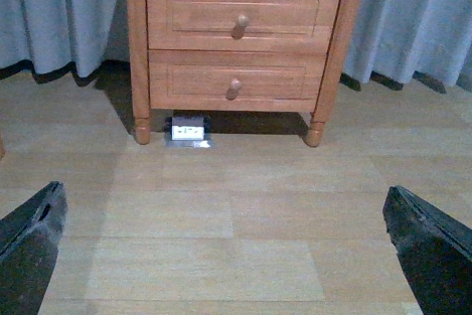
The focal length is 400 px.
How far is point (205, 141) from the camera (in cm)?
100.4
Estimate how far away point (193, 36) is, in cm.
80.9
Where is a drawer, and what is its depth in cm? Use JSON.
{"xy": [270, 16], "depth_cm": 78.9}
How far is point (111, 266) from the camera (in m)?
0.68
